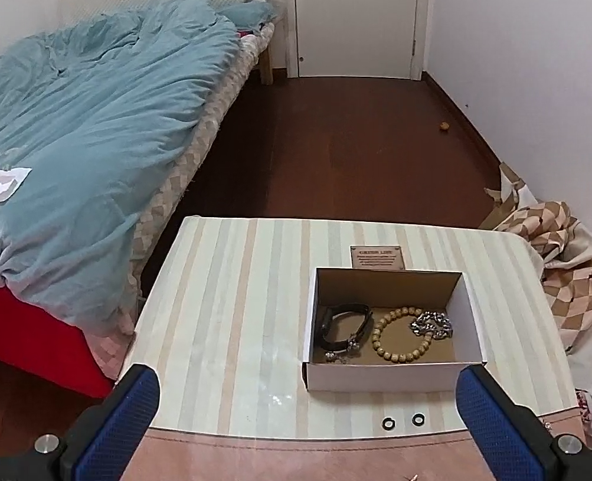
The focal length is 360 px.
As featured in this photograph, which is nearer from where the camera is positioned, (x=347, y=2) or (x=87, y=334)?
(x=87, y=334)

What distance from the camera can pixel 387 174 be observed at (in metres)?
1.43

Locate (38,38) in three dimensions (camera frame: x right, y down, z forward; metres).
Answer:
(-1.446, -1.163, 1.415)

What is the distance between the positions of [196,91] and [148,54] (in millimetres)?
427

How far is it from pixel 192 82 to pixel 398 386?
0.79 m

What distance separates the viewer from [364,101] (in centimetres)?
200.0

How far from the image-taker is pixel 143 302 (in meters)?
0.54

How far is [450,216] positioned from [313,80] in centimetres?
151.3

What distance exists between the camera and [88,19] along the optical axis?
147.1 centimetres

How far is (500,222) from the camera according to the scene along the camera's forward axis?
882mm

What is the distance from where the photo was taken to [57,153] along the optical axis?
47.2cm

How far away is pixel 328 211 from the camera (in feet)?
4.18

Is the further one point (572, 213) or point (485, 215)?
point (485, 215)

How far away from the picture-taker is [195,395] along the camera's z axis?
0.36 metres

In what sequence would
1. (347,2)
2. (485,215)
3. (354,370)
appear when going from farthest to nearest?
1. (347,2)
2. (485,215)
3. (354,370)

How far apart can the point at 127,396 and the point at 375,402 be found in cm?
32.5

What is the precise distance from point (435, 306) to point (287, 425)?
0.757ft

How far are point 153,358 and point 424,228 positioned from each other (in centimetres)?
43.0

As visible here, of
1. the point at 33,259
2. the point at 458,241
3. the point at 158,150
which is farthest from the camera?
the point at 158,150

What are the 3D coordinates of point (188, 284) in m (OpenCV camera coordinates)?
(-0.148, 0.059, 0.482)

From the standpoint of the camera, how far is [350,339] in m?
0.38

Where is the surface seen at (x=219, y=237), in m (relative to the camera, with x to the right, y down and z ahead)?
(-0.116, -0.005, 0.547)

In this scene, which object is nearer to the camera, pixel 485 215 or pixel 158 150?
pixel 158 150
